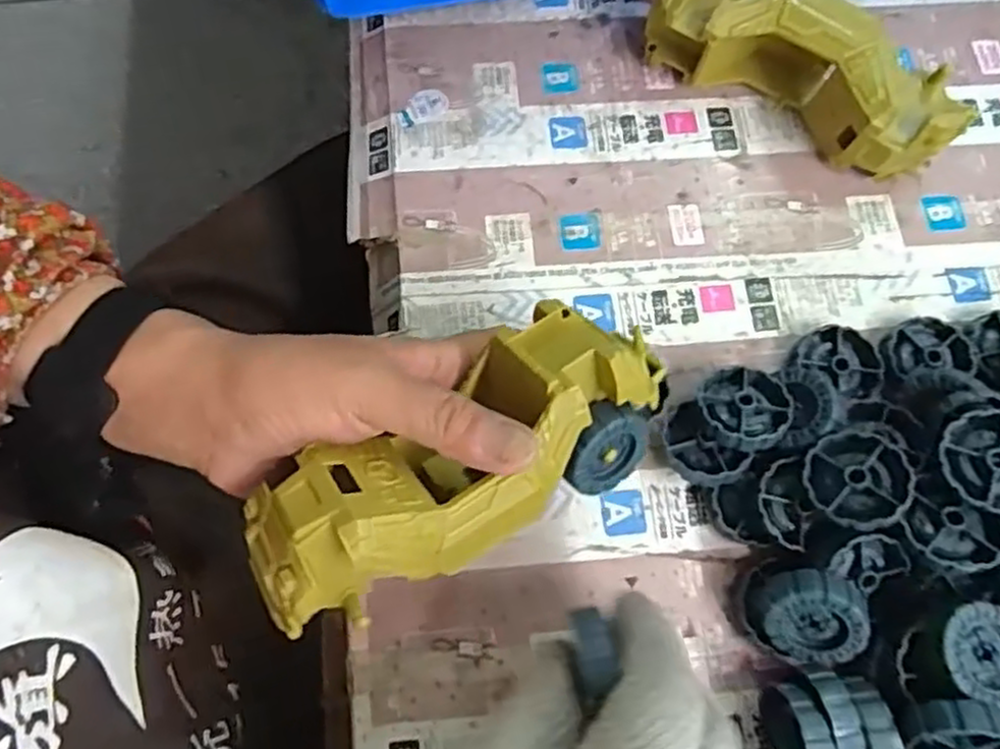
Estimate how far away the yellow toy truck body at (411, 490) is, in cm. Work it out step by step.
Edges: (260, 596), (650, 352)
Real span ≈ 17.6 cm
Span in pixels = √((650 - 260)² + (596 - 352)²) = 460 px
Focal length ≈ 740 px
Depth = focal length × real span / span in pixels = 740 × 17.6 / 460 = 28.3 cm
